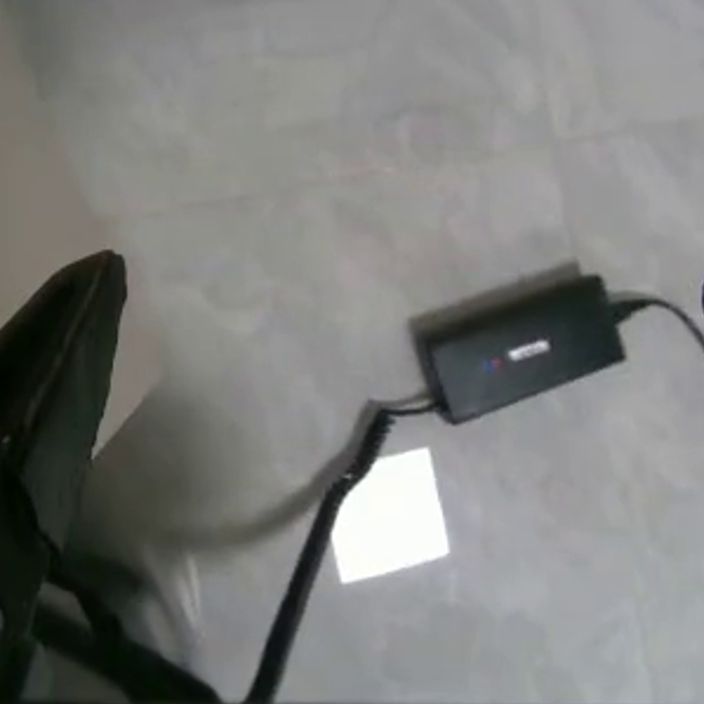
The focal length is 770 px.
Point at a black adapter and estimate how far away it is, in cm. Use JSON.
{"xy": [521, 344], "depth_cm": 77.5}
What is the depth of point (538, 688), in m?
0.843
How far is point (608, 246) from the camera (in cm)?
84.7
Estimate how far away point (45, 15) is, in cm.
73.8
